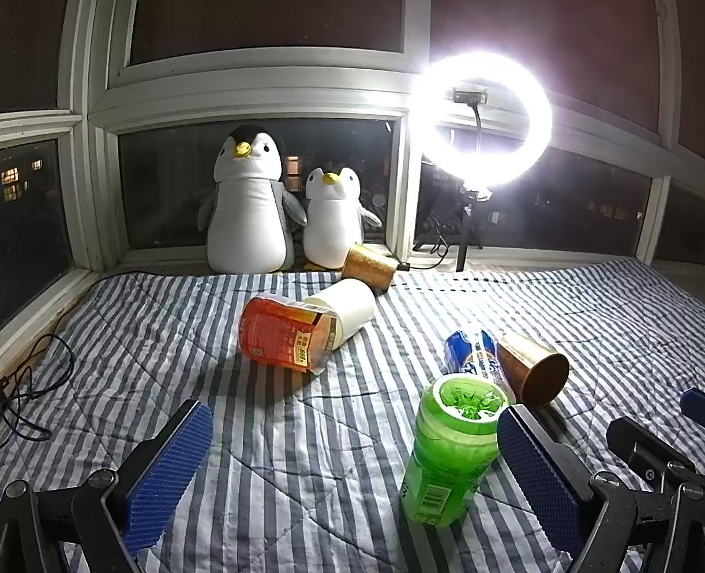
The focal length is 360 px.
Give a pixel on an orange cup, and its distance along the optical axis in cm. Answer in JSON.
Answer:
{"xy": [285, 334], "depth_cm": 38.6}

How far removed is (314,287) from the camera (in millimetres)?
629

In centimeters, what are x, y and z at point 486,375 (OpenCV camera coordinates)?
(13.4, 8.8, 32.8)

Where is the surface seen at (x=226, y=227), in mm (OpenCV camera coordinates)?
(-238, -114, 638)

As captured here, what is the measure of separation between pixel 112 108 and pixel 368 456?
809mm

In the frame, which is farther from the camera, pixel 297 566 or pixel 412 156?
pixel 412 156

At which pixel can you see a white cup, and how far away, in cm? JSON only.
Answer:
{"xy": [348, 305], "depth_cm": 46.0}

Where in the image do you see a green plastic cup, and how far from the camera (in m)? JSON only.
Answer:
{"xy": [446, 449], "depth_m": 0.203}

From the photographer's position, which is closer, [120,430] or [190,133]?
[120,430]

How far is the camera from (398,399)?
38.5 cm

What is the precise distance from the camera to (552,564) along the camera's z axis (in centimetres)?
18.8

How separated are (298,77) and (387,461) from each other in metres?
0.667

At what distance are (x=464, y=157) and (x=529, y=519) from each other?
628mm

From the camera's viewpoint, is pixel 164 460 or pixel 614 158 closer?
pixel 164 460

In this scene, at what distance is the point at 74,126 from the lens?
21.17 inches

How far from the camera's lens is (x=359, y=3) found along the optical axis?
57.1cm

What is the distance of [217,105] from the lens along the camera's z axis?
0.613m

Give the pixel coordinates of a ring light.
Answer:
[481,118]

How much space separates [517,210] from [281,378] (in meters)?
0.738

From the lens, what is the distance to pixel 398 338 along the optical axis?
49.8 centimetres

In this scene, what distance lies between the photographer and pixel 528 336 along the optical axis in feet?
1.673
